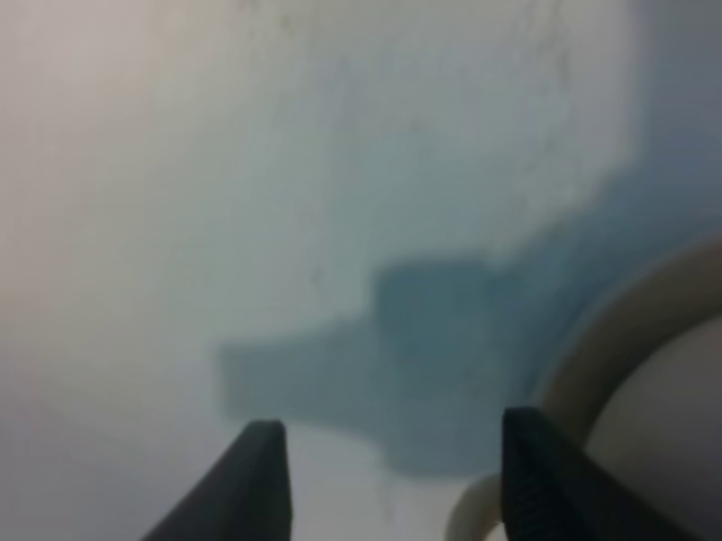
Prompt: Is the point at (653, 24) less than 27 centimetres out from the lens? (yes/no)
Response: Yes

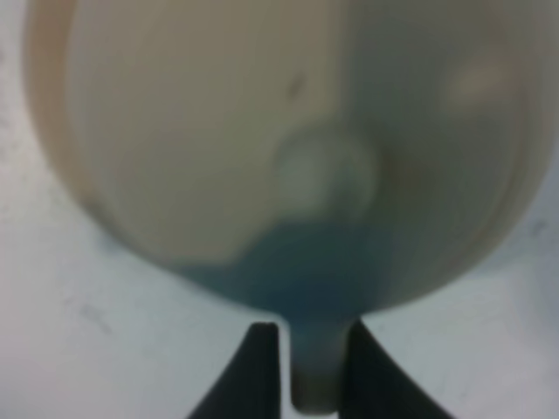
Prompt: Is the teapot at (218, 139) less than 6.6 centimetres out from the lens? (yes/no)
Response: No

